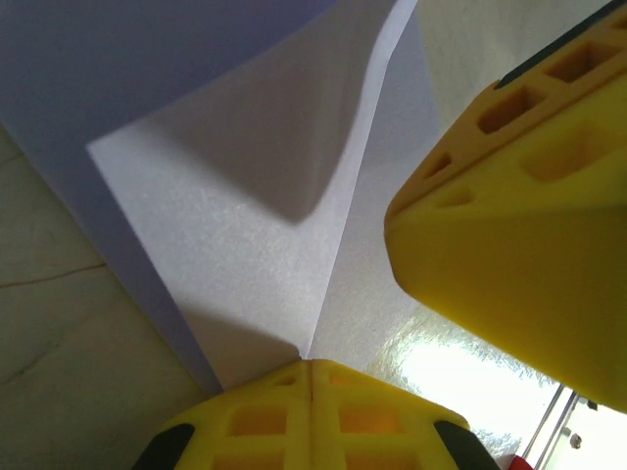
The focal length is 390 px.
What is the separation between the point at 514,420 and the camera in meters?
0.203

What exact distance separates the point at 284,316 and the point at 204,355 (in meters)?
0.020

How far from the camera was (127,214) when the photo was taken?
0.205 ft

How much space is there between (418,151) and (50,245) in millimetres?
92

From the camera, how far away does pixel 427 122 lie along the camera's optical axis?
0.365 ft

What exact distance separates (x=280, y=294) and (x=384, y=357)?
0.048 meters

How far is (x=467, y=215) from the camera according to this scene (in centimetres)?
5.1

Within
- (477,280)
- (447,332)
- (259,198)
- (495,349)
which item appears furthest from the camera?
(495,349)

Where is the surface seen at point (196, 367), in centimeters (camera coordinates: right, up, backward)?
(-2.2, -2.6, -7.5)

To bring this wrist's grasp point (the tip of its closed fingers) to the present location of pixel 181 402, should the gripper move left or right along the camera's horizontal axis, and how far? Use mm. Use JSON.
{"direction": "left", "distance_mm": 25}

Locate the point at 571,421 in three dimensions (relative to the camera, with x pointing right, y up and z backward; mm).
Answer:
(194, -136, -279)

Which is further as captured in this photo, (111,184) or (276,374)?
(276,374)

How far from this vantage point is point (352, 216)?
97 millimetres

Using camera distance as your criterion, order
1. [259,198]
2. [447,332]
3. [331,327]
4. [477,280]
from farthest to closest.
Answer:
[447,332], [331,327], [259,198], [477,280]

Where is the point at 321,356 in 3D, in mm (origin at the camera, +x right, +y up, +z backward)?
(4, -31, -98)

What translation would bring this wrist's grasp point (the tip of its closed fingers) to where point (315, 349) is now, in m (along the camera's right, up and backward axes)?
(0.001, 0.007, -0.003)

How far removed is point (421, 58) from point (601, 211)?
0.268 feet

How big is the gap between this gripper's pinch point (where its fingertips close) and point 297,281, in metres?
0.025

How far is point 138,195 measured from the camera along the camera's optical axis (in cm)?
6.3

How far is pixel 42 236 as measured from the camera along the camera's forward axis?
5.5cm

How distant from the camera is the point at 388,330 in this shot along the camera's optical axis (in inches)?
4.52

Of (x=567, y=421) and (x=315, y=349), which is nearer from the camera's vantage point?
(x=315, y=349)

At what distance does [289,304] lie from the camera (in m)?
0.088

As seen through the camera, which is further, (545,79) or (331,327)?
(331,327)

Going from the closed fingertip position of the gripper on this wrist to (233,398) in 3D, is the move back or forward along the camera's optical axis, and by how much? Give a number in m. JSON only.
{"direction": "back", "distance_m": 0.021}
